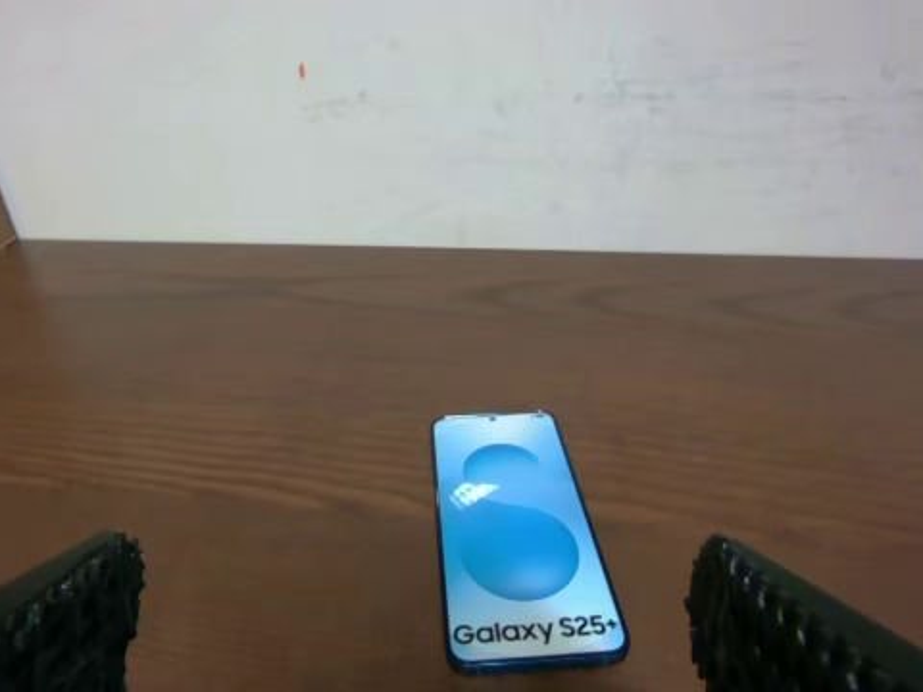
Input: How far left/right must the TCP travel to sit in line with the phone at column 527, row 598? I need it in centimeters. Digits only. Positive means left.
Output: -5
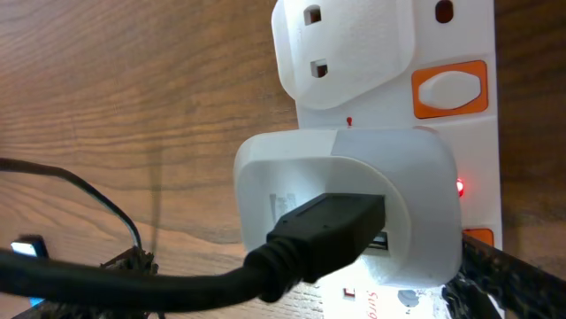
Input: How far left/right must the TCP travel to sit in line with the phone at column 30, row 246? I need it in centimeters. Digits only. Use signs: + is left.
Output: 28
